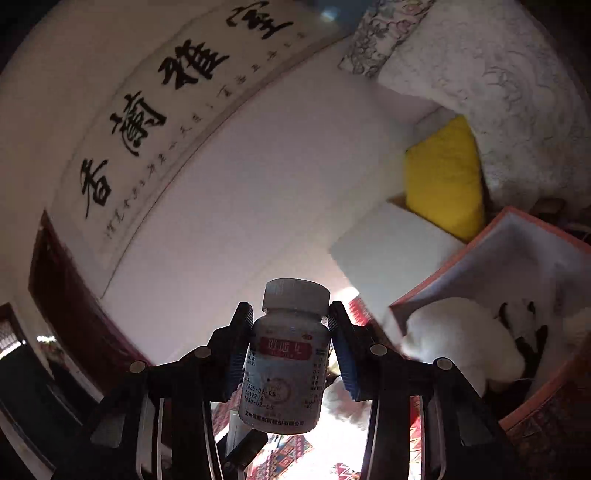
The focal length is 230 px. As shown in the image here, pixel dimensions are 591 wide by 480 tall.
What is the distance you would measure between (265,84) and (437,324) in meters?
0.971

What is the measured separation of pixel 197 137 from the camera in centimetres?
78.6

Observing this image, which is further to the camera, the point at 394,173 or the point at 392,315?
the point at 394,173

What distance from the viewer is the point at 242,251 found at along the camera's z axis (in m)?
0.868

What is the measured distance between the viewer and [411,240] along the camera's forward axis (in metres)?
0.591

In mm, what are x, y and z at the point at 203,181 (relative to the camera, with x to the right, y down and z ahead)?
(-341, -274, 819)

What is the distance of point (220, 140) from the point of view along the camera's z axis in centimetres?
78.9

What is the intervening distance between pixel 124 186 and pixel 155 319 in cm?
65.7

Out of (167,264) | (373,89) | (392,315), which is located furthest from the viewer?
(167,264)

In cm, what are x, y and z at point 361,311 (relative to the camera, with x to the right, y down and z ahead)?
(22.6, 19.3, 68.1)

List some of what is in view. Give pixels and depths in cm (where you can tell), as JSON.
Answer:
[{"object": "white plush", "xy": [462, 347]}, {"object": "white bottle", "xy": [286, 366], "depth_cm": 9.0}, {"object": "calligraphy scroll", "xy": [177, 107], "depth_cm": 75.5}]

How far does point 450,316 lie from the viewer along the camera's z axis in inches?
10.45

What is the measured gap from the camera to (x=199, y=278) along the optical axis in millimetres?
892

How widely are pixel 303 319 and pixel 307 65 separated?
3.323ft

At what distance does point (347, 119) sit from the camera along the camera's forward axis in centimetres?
75.8

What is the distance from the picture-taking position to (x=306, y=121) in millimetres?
767

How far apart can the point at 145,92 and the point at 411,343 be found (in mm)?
1338

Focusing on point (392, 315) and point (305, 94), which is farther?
point (305, 94)
